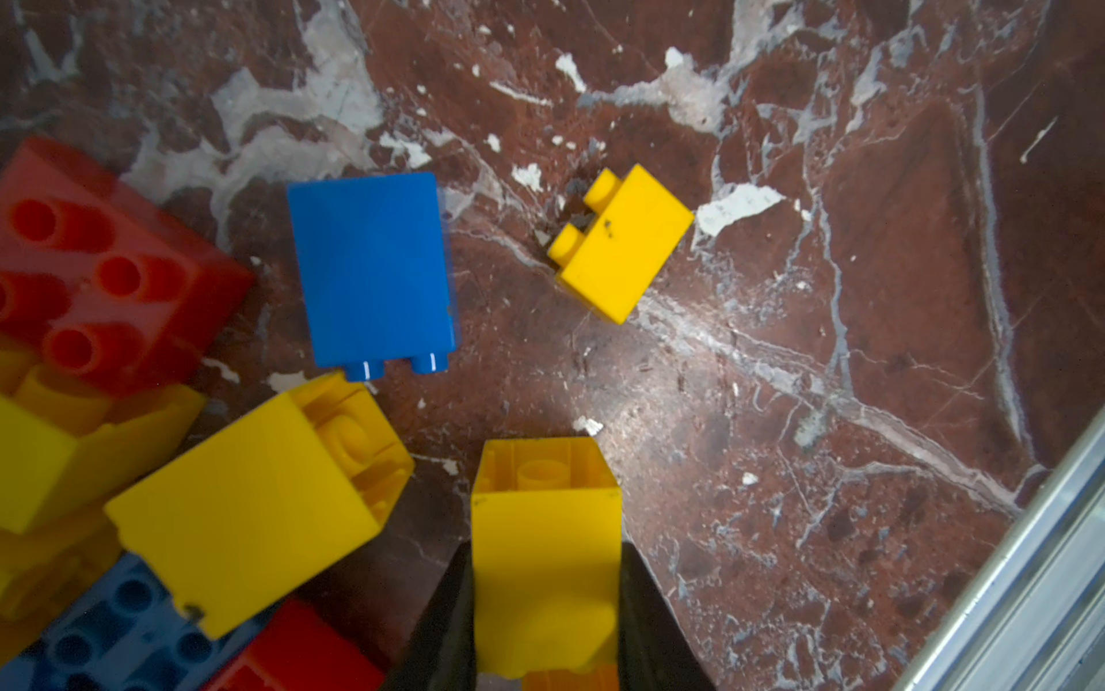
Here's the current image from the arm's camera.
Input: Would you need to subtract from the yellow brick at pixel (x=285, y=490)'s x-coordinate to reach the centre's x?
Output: No
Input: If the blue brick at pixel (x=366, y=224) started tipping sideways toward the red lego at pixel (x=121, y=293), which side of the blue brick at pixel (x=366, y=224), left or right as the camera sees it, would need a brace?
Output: Left
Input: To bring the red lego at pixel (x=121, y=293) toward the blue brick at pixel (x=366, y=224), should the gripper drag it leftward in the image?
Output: No
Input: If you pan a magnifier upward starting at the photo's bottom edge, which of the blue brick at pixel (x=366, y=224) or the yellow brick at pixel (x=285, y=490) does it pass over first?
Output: The yellow brick
